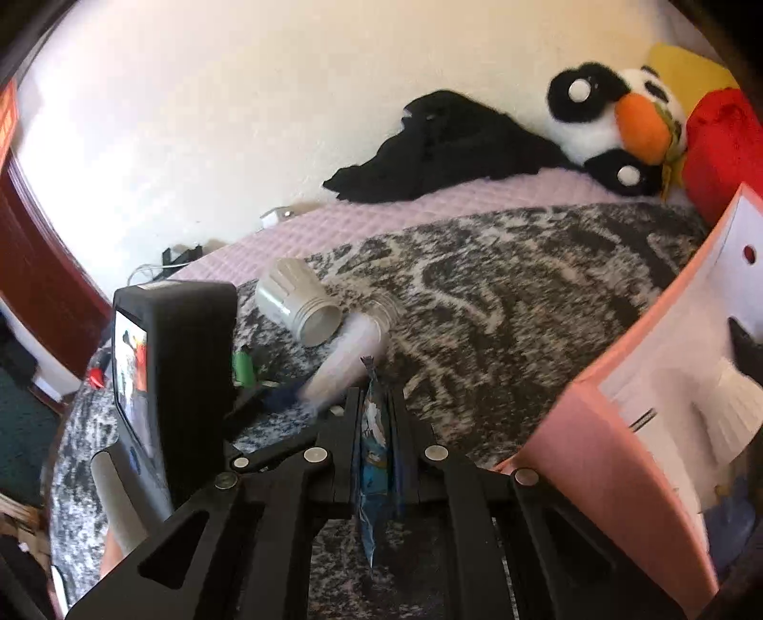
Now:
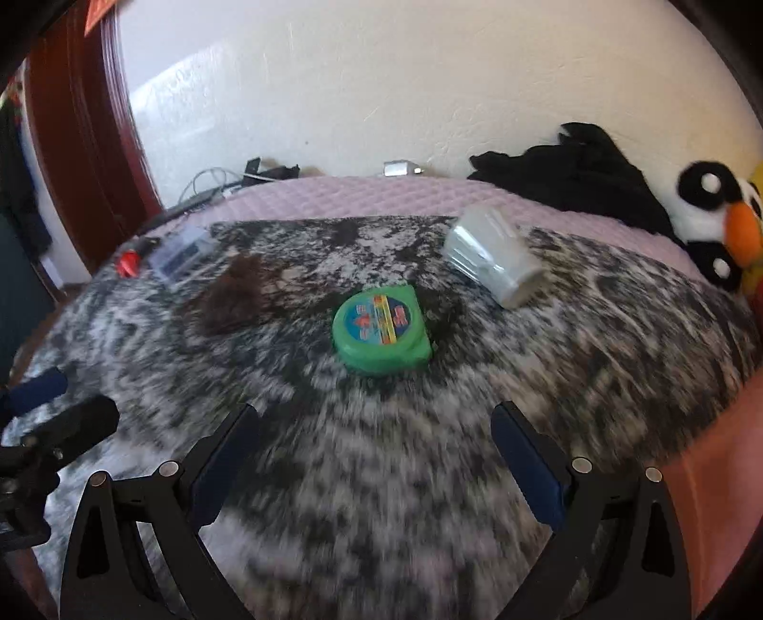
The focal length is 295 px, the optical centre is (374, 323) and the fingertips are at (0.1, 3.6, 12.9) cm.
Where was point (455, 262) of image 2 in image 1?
[269, 317]
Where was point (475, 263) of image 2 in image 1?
[277, 315]
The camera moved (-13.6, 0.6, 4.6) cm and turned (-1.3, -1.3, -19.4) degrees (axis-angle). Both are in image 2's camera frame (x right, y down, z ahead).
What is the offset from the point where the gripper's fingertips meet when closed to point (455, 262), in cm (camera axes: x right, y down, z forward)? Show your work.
Match in image 1: (269, 317)
Lens distortion: small
Without the rotation = (269, 317) rotated by (1.3, 1.3, 19.4) degrees = (285, 277)
Disparity in x = 285 - 455 = -170 px
Pixels from centre = 285 - 374 = -89 px
Depth = (focal length * move right - pixels from centre * move ahead) / disparity = (295 * (-13.6) - (-89) * 4.6) / (-170) = (-4012 - (-409.4)) / (-170) = -3602.6 / (-170) = 21.2 cm
Right of the camera ~ 6.1 cm
Down from the camera ~ -4.6 cm
Offset = (right, down, depth) - fingertips = (6.1, -4.6, 21.2) - (0.1, 3.6, 12.9) = (6.0, -8.2, 8.3) cm
Between the fingers? no
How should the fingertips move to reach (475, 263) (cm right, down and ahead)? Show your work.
Match in image 1: (277, 315)
Lens distortion: small
Without the rotation = (277, 315) rotated by (1.3, 1.3, 19.4) degrees = (293, 278)
Disparity in x = 293 - 475 = -182 px
Pixels from centre = 293 - 374 = -81 px
Depth = (focal length * move right - pixels from centre * move ahead) / disparity = (295 * (-13.6) - (-81) * 4.6) / (-182) = (-4012 - (-372.6)) / (-182) = -3639.4 / (-182) = 20.0 cm
Right of the camera ~ 7.2 cm
Down from the camera ~ -4.4 cm
Offset = (right, down, depth) - fingertips = (7.2, -4.4, 20.0) - (0.1, 3.6, 12.9) = (7.1, -8.0, 7.1) cm
Between the fingers? no
